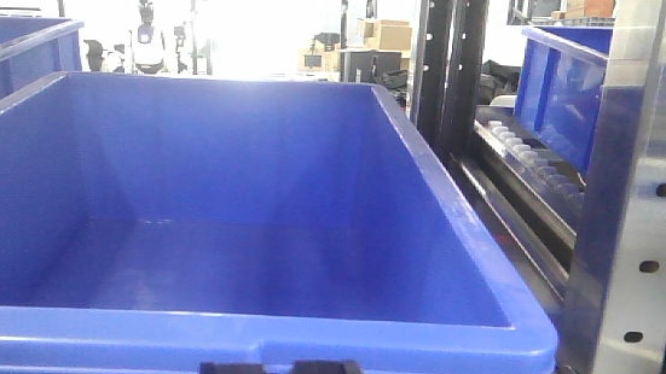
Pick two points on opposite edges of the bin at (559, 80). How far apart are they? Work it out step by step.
True size: about 21.1 cm
Edges: (548, 146), (568, 28)
Apparent size = sqrt((568 - 548)^2 + (146 - 28)^2) = 120 px
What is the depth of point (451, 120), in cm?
100.3
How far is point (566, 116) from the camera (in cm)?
95.5
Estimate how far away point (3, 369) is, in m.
0.23
